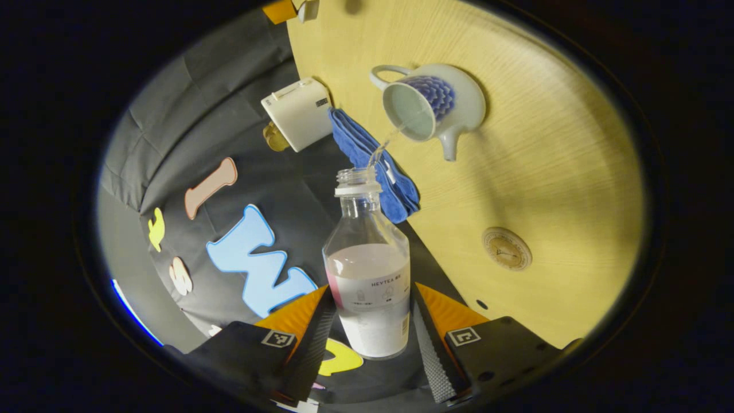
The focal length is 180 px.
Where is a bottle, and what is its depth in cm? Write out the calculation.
Pixel: (365, 251)
Edges: (326, 271), (409, 256)
Size in pixels = √((409 - 326)² + (271 - 256)²) = 84 px
True size ≈ 5.2 cm
Depth = focal length · true size / size in pixels = 180 · 5.2 / 84 = 11.1 cm
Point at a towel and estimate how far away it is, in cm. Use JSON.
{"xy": [358, 144], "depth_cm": 38.9}
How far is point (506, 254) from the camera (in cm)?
22.2
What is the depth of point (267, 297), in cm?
44.9
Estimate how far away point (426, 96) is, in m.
0.095
